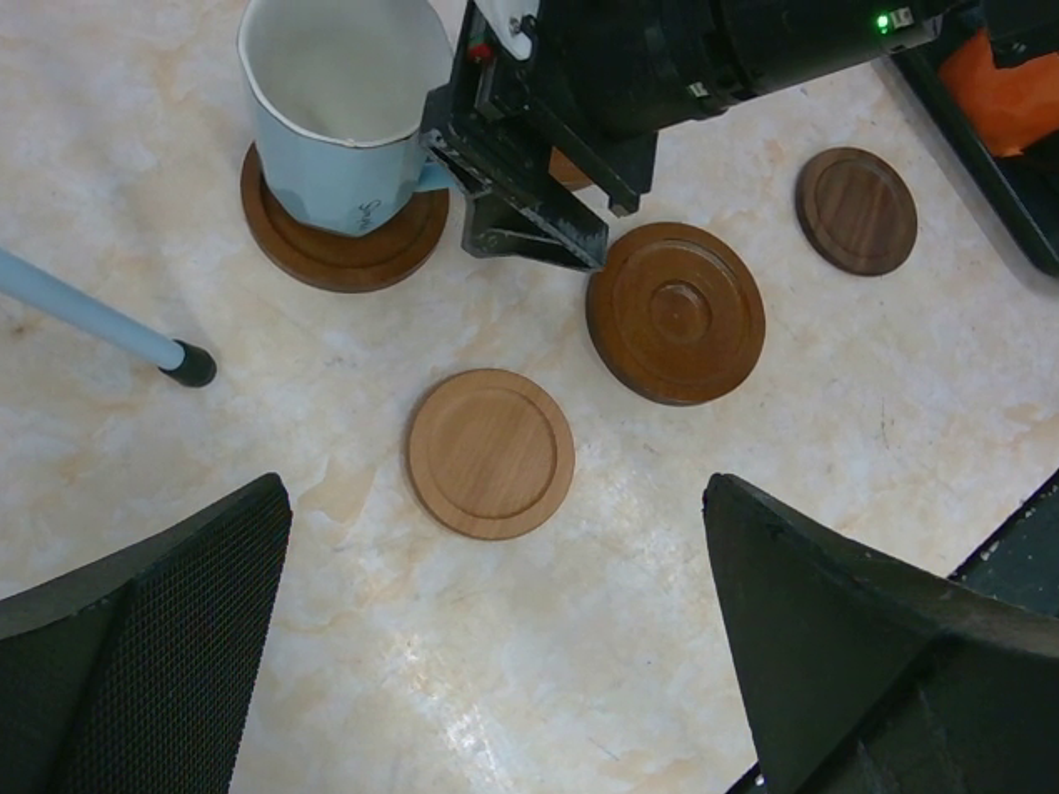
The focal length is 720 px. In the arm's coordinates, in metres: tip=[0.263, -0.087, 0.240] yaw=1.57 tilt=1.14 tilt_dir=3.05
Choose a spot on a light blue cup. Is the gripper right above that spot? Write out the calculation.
Light blue cup: pixel (344, 59)
Spot straight below the gripper: (407, 551)
Error right in the picture ~ -0.043 m
Error up in the picture ~ 0.216 m
Picture right, in the arm's axes = (cos(yaw), sin(yaw)) = (cos(1.57), sin(1.57)) = (0.001, 1.000)
Picture up, in the arm's axes = (-sin(yaw), cos(yaw)) = (-1.000, 0.001)
Move = error right * picture right + error up * picture up = -0.043 * (0.001, 1.000) + 0.216 * (-1.000, 0.001) = (-0.216, -0.043) m
Goal = tip + move = (0.263, -0.087) + (-0.216, -0.043) = (0.047, -0.130) m
Length of the move = sqrt((-0.216)**2 + (-0.043)**2) = 0.220 m
Lined up (within 0.02 m)? 0.220 >= 0.02, so no
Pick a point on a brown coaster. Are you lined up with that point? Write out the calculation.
Brown coaster: pixel (672, 296)
Spot straight below the gripper: (407, 551)
Error right in the picture ~ 0.150 m
Error up in the picture ~ 0.149 m
Picture right, in the arm's axes = (cos(yaw), sin(yaw)) = (cos(1.57), sin(1.57)) = (0.001, 1.000)
Picture up, in the arm's axes = (-sin(yaw), cos(yaw)) = (-1.000, 0.001)
Move = error right * picture right + error up * picture up = 0.150 * (0.001, 1.000) + 0.149 * (-1.000, 0.001) = (-0.149, 0.150) m
Goal = tip + move = (0.263, -0.087) + (-0.149, 0.150) = (0.114, 0.063) m
Length of the move = sqrt((-0.149)**2 + 0.150**2) = 0.211 m
Lined up (within 0.02 m)? 0.211 >= 0.02, so no
